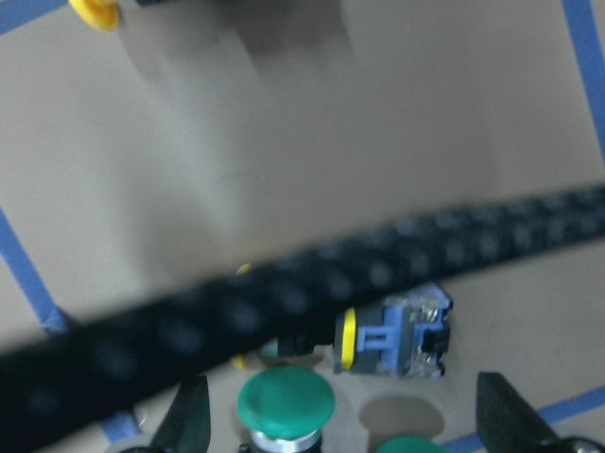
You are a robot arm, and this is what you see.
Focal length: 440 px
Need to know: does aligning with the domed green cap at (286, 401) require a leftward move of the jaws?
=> yep
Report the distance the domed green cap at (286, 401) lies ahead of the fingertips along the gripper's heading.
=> 2.2 centimeters ahead.
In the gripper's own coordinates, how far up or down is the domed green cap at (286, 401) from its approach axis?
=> Target offset 1.8 centimeters down.
